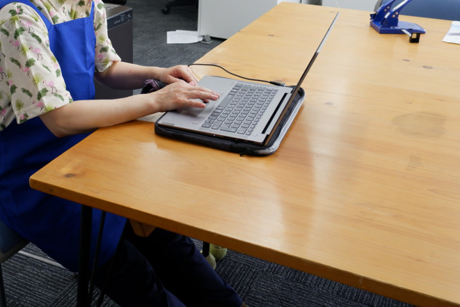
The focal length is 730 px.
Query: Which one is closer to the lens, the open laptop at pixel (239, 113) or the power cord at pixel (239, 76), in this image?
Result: open laptop
